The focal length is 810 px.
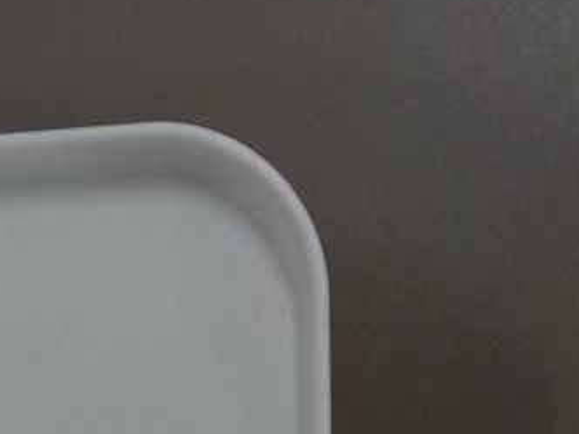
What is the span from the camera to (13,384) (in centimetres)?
18.5

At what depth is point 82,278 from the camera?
0.189 meters

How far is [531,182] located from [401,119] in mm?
33

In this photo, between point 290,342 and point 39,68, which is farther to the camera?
point 39,68

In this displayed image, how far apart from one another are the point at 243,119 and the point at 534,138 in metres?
0.068

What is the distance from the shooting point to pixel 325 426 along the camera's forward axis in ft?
0.572

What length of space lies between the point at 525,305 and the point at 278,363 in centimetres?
5.8

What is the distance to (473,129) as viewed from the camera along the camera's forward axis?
19.2 centimetres

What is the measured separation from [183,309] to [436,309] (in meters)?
0.058

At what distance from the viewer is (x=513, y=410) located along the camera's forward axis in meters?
0.183

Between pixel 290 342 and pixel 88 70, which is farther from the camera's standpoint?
pixel 88 70

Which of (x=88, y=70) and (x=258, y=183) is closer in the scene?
(x=258, y=183)

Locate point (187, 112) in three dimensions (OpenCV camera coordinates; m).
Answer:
(-0.025, -0.026, 0.200)

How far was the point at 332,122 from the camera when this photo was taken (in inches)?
7.70

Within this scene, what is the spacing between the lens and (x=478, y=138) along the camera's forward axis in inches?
7.53

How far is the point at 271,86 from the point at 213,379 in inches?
2.83

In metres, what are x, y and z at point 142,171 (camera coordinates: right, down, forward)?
(-0.035, -0.011, 0.190)

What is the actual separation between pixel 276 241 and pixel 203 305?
0.074ft

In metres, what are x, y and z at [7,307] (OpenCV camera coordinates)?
(-0.067, 0.022, 0.189)

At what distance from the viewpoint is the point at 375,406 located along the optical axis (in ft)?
0.609

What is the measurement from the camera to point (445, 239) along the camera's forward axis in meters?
0.189
